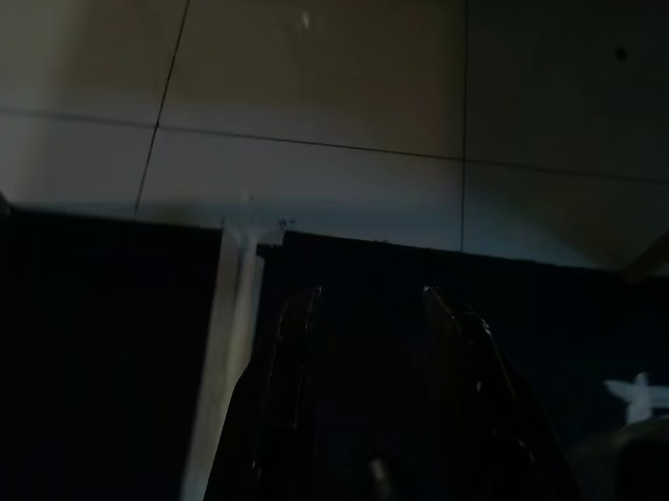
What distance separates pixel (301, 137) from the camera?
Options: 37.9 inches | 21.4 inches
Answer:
21.4 inches
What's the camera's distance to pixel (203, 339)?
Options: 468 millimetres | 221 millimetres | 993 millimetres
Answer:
468 millimetres
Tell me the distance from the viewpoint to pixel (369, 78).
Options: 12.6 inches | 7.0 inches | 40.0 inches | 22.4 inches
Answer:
22.4 inches
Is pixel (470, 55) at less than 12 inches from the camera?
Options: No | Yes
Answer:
No
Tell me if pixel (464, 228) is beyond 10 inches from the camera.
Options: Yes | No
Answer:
Yes
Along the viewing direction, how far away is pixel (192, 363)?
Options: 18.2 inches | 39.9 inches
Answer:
18.2 inches
